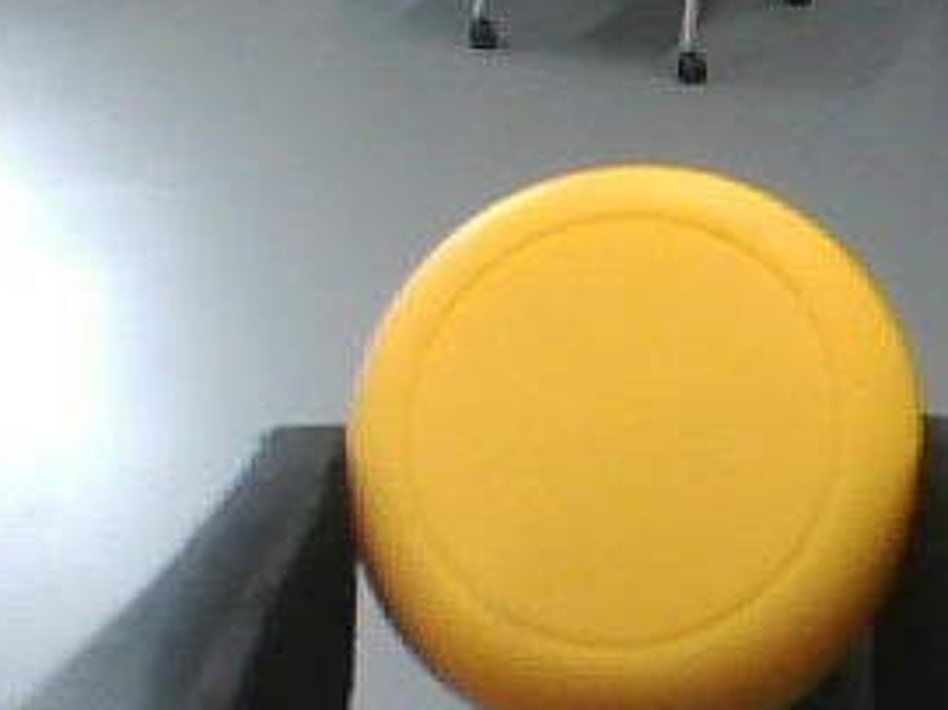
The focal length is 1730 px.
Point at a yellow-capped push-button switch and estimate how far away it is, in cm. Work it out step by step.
Pixel: (634, 414)
Edge pixels: (351, 458), (914, 458)
Size in pixels = 914 - 351 = 563 px
True size ~ 3.6 cm
Distance = focal length * true size / size in pixels = 1730 * 3.6 / 563 = 11.1 cm
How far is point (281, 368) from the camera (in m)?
2.216
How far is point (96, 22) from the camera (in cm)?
349.5
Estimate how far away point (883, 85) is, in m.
3.135
